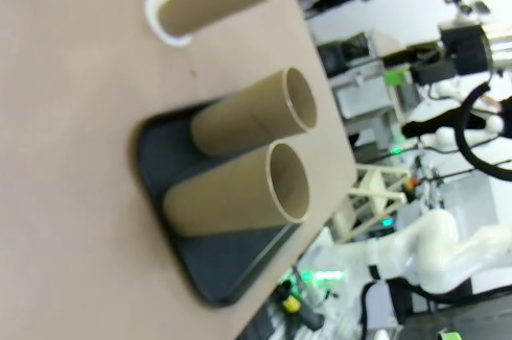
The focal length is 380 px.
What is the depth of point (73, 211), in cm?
32.4
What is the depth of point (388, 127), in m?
2.320
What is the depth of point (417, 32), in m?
2.738
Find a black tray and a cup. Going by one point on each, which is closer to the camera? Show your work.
Black tray: at (223, 264), depth ≈ 50.9 cm
Cup: at (274, 110), depth ≈ 42.6 cm
Comparison: 42.6 < 50.9
Closer: cup
